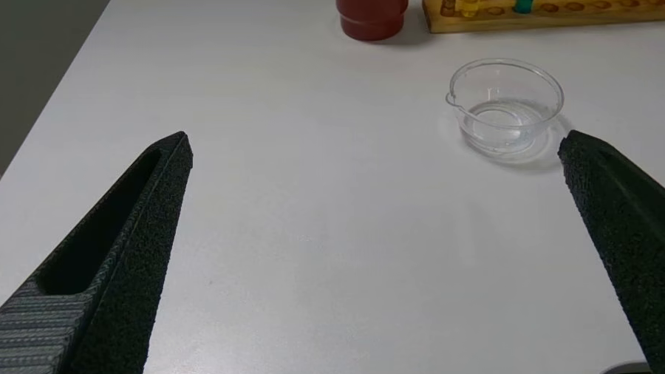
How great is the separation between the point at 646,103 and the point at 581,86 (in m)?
0.054

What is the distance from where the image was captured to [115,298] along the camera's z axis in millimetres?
82

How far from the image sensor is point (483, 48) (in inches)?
18.67

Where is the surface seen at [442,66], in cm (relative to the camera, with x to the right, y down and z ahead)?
(10.8, -11.8, 45.9)

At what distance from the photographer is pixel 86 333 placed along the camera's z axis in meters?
0.073

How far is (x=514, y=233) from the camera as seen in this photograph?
0.332 m

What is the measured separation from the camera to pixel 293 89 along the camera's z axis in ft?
1.484

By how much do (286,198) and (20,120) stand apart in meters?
0.807

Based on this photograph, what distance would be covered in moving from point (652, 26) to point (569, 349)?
385 mm

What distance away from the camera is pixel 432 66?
460mm

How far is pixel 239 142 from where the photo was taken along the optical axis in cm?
41.0

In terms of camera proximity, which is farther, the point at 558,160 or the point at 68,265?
the point at 558,160

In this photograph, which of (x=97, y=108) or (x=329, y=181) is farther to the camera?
(x=97, y=108)

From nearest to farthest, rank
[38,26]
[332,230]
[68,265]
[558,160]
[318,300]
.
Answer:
[68,265] < [318,300] < [332,230] < [558,160] < [38,26]

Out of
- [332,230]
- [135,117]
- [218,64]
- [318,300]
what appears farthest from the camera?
[218,64]

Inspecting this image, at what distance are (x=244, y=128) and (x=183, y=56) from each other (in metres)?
0.143

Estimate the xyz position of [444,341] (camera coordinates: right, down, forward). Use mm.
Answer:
(67, 92, 286)

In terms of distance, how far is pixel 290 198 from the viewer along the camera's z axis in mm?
367

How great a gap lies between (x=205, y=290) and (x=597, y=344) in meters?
0.243

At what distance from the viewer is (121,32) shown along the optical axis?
1.778ft

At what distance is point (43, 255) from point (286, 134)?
0.203m

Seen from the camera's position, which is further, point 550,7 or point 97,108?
point 550,7

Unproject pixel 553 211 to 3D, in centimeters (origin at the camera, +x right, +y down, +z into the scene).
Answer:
(16.0, 1.8, 34.2)
